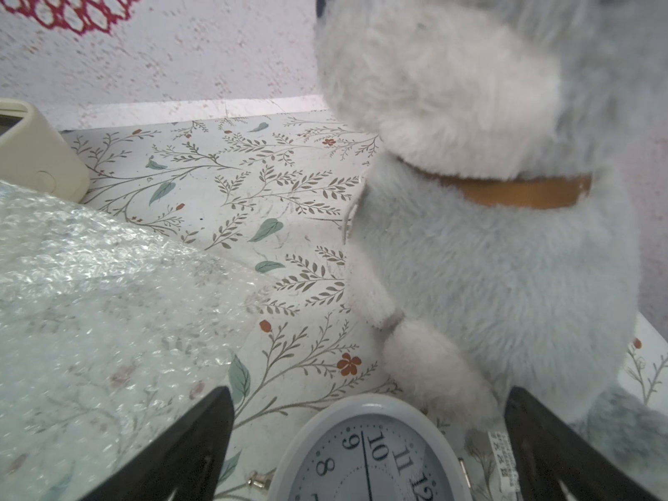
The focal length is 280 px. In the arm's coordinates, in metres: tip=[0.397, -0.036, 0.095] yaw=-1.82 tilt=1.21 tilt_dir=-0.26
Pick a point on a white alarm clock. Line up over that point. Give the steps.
White alarm clock: at (369, 451)
Where the gripper would land: (368, 434)
Error right in the image ≈ 0.001 m
Error up in the image ≈ -0.006 m
Image right, in the arm's axes = (cos(yaw), sin(yaw)) = (cos(-1.82), sin(-1.82)) = (-0.247, -0.969)
Image up, in the arm's axes = (-sin(yaw), cos(yaw)) = (0.969, -0.247)
Move = error right × image right + error up × image up = 0.001 × (-0.247, -0.969) + (-0.006) × (0.969, -0.247) = (-0.006, 0.001) m
New position = tip + move = (0.397, -0.036) + (-0.006, 0.001) = (0.391, -0.035) m
Length of the move = √((-0.006)² + 0.001²) = 0.006 m
Lined up before the move (within 0.02 m)? 0.006 < 0.02, so yes
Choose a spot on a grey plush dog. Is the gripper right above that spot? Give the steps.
Grey plush dog: at (505, 92)
Where the gripper would land: (368, 434)
Error right in the image ≈ 0.028 m
Error up in the image ≈ 0.040 m
Image right, in the arm's axes = (cos(yaw), sin(yaw)) = (cos(-1.82), sin(-1.82)) = (-0.247, -0.969)
Image up, in the arm's axes = (-sin(yaw), cos(yaw)) = (0.969, -0.247)
Move = error right × image right + error up × image up = 0.028 × (-0.247, -0.969) + 0.040 × (0.969, -0.247) = (0.032, -0.037) m
New position = tip + move = (0.397, -0.036) + (0.032, -0.037) = (0.429, -0.073) m
Length of the move = √(0.032² + (-0.037)²) = 0.049 m
Lined up (within 0.02 m)? 0.049 ≥ 0.02, so no
